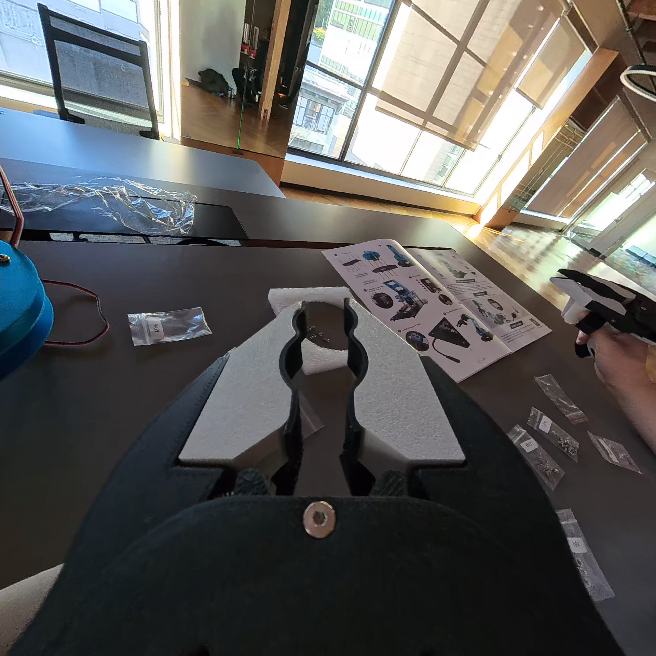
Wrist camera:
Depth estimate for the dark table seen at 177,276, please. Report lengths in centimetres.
Approx. 30.6 cm
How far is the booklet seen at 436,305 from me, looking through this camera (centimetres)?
Approx. 43.6 cm
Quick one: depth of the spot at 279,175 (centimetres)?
Approx. 288.2 cm
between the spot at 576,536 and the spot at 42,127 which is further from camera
The spot at 42,127
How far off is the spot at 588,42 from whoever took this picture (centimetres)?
Approx. 403.5 cm
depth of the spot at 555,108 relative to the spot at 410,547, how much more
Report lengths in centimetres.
Approx. 456.1 cm
